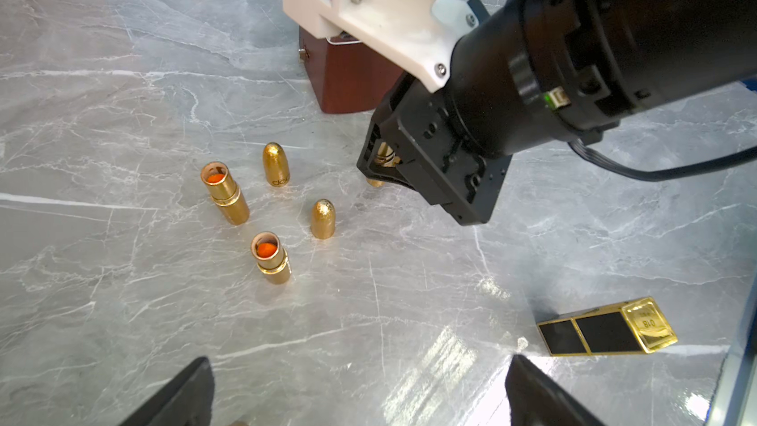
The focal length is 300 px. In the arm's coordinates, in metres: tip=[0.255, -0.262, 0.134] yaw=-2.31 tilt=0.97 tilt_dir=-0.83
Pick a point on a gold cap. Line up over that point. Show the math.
Gold cap: at (277, 172)
Where the gripper would land: (340, 372)
Gap right in the picture ~ -0.054 m
Gap up in the picture ~ 0.131 m
Picture right, in the arm's axes = (cos(yaw), sin(yaw)) = (cos(-2.31), sin(-2.31)) = (-0.674, -0.739)
Picture up, in the arm's axes = (-sin(yaw), cos(yaw)) = (0.739, -0.674)
Move = gap right * picture right + gap up * picture up = -0.054 * (-0.674, -0.739) + 0.131 * (0.739, -0.674) = (0.133, -0.048) m
Target = tip + move = (0.255, -0.262) + (0.133, -0.048) = (0.388, -0.310) m
Length of the move = sqrt(0.133**2 + (-0.048)**2) = 0.141 m
Already lined up (within 0.02 m)? 0.141 >= 0.02, so no
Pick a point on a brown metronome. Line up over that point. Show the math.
Brown metronome: at (351, 75)
Where the gripper would land: (340, 372)
Gap right in the picture ~ 0.002 m
Gap up in the picture ~ 0.212 m
Picture right, in the arm's axes = (cos(yaw), sin(yaw)) = (cos(-2.31), sin(-2.31)) = (-0.674, -0.739)
Picture up, in the arm's axes = (-sin(yaw), cos(yaw)) = (0.739, -0.674)
Move = gap right * picture right + gap up * picture up = 0.002 * (-0.674, -0.739) + 0.212 * (0.739, -0.674) = (0.155, -0.144) m
Target = tip + move = (0.255, -0.262) + (0.155, -0.144) = (0.410, -0.406) m
Length of the move = sqrt(0.155**2 + (-0.144)**2) = 0.212 m
Already lined up (within 0.02 m)? 0.212 >= 0.02, so no
